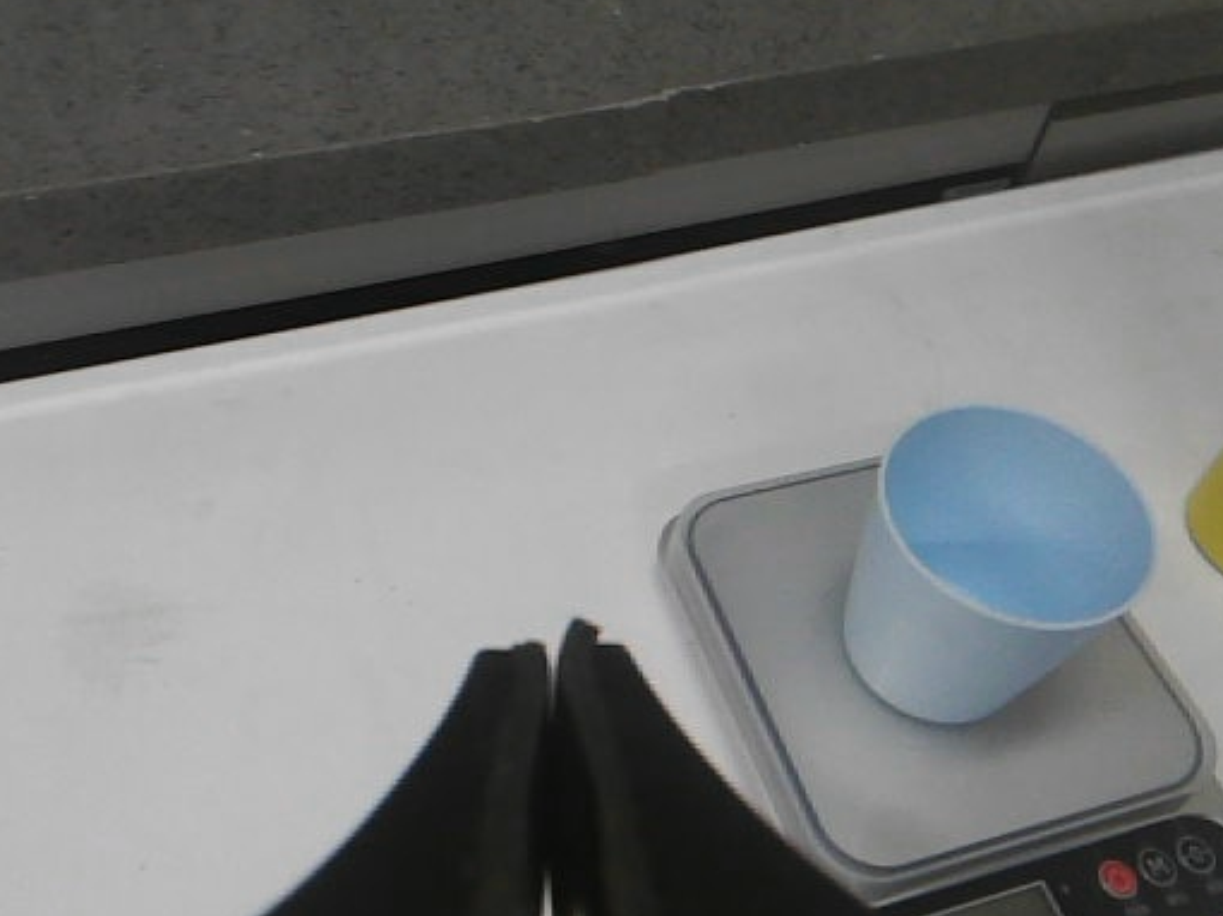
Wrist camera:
<question>What's the grasp width for the cup at column 1008, row 540? A rough figure will do. Spell it out.</question>
<answer>Ten centimetres.</answer>
<question>Depth reading at the cup at column 1008, row 540? A rough figure will do. Spell it out.</question>
<answer>Thirty-six centimetres.</answer>
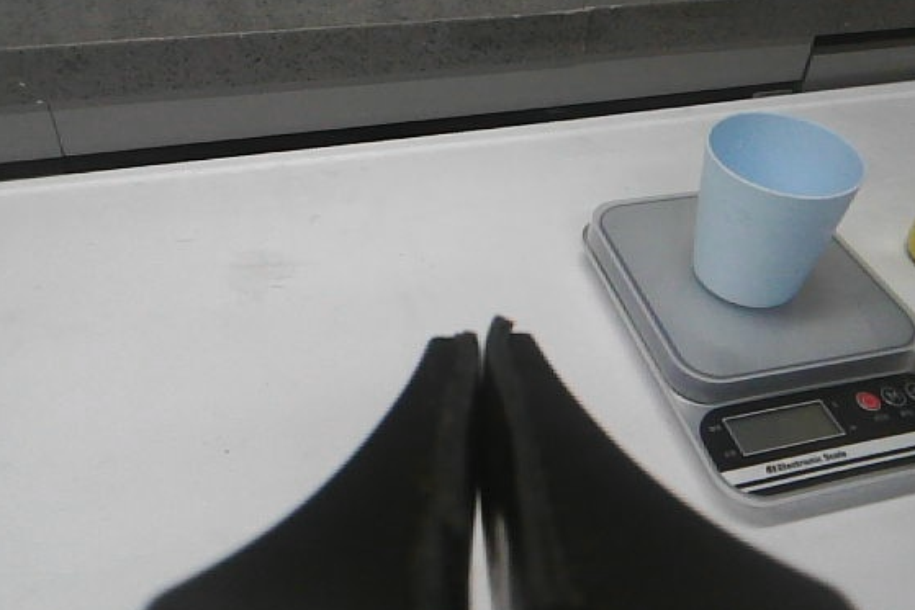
<question>Depth reading at the scale? A rough figure will do. Spell it out.</question>
<answer>Forty centimetres.</answer>
